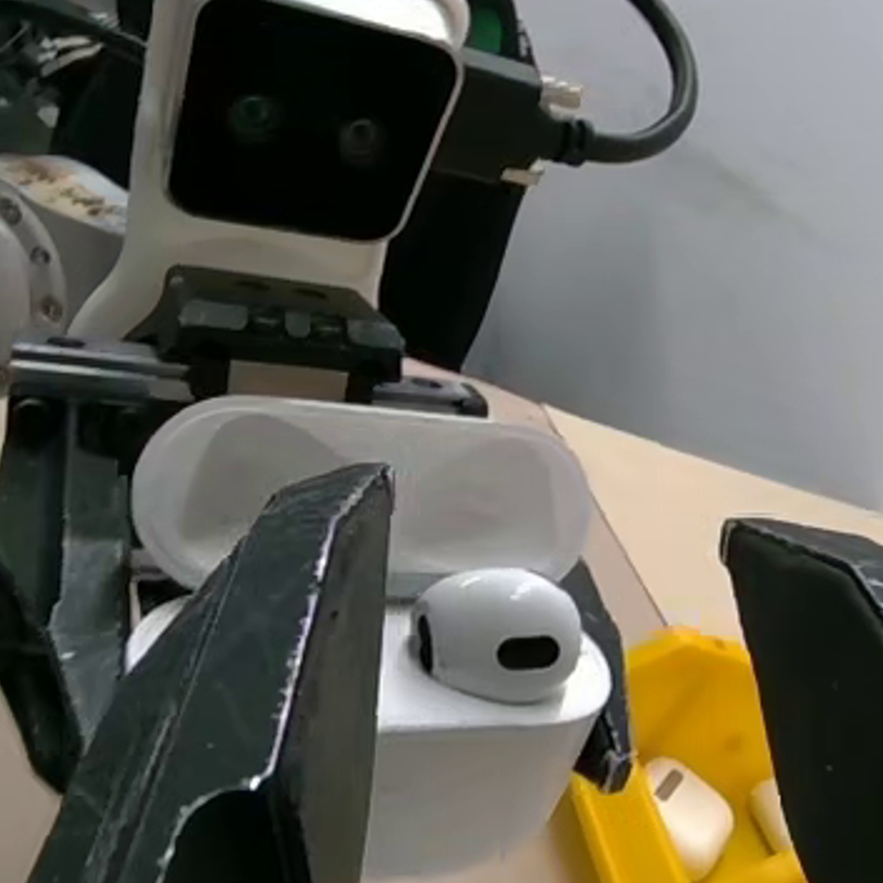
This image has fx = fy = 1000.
**Question:** teleop here, will the earbud @ (496, 631) fit between the pads at 0.87 centimeters open?
Options: Yes | No
**Answer:** No

**Question:** whats closer to the camera the earbud @ (496, 631) or the yellow bin @ (691, 686)
Options: the yellow bin | the earbud
**Answer:** the earbud

